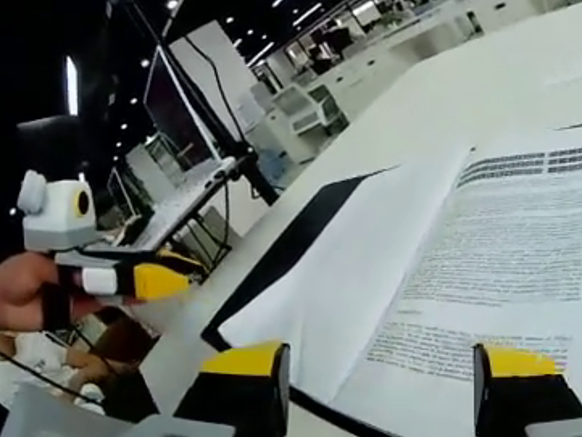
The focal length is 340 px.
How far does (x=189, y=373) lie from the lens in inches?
15.14

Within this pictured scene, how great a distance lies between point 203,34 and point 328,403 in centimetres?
519.0

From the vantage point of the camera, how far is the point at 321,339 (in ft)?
0.871

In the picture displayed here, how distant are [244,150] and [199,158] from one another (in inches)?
4.43

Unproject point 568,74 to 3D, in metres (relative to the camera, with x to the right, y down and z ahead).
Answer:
(0.366, -0.199, 0.318)

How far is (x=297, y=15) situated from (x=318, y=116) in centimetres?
303.5

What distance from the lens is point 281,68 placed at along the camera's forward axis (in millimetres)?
5096

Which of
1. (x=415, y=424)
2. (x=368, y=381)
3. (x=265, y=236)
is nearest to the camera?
(x=415, y=424)

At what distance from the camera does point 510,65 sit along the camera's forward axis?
480 millimetres

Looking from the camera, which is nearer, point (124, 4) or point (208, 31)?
point (124, 4)

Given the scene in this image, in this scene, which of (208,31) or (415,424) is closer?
(415,424)

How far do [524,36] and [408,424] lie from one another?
835mm

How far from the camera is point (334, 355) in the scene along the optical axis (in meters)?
0.240

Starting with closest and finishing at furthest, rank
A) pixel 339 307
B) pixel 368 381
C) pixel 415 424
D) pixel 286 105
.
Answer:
1. pixel 415 424
2. pixel 368 381
3. pixel 339 307
4. pixel 286 105

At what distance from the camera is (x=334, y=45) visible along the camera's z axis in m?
4.487

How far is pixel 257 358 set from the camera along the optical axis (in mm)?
103

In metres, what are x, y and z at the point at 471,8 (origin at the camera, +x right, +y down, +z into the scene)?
(1.177, -1.485, 1.800)

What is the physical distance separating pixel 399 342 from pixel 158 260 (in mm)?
228

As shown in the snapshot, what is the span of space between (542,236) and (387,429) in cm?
16.0

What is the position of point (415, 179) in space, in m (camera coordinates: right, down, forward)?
(0.143, -0.045, 0.375)

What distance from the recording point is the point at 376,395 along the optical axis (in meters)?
0.184

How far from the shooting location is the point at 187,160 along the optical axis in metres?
0.749

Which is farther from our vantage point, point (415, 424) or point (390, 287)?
point (390, 287)
